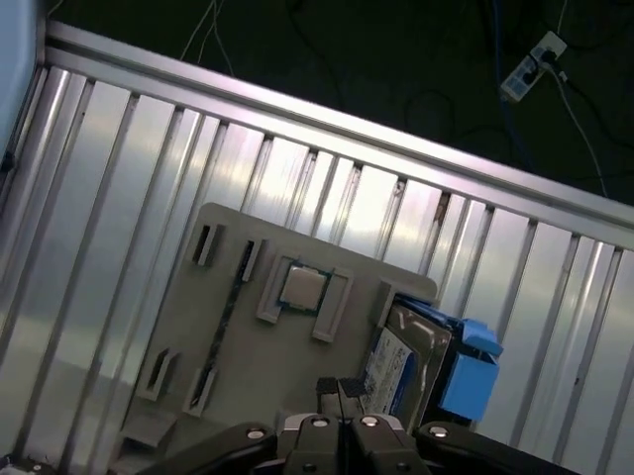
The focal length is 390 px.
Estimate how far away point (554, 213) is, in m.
0.339
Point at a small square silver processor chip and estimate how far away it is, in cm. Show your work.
Pixel: (304, 284)
Opposite edges: (297, 308), (310, 268)
Span in the image = sqrt((310 - 297)**2 + (308 - 268)**2) = 42 px
Real span ~ 3.3 cm
Depth = focal length * real span / span in the image = 390 * 3.3 / 42 = 30.6 cm
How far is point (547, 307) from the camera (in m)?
0.339
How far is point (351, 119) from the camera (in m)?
0.338
